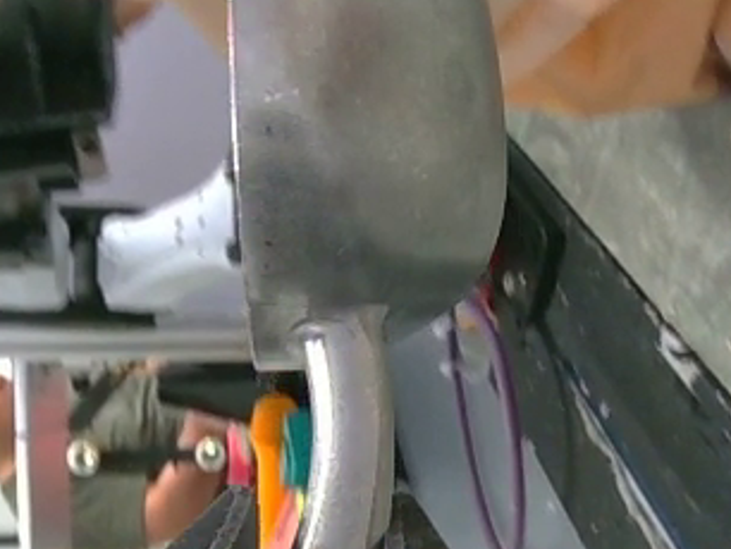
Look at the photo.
Q1. Checking: how far is pixel x=452, y=433 from my camera right now (centimeters)? Leave out the unit.
A1. 62.2

Q2. In this image, is pixel x=22, y=108 over 20 cm away from the camera? True or false?
A2. true

Q3. Please verify whether the lens is less than 30 cm from pixel x=381, y=68. True or false?
A3. true

Q4. How far is pixel x=591, y=13 from where the picture was taken (centimeters)? Leave out the unit.
A4. 27.2

Q5. Range to pixel x=541, y=175 (centimeters)? Leave out the unit.
A5. 49.9

